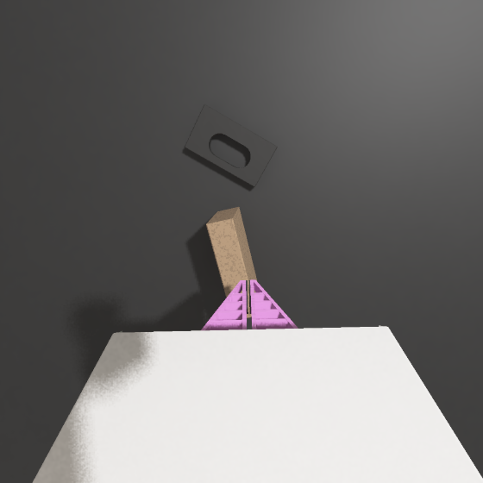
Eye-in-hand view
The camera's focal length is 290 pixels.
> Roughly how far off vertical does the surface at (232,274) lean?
90 degrees
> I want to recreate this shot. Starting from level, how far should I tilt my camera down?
73 degrees
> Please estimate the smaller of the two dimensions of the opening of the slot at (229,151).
1.7cm
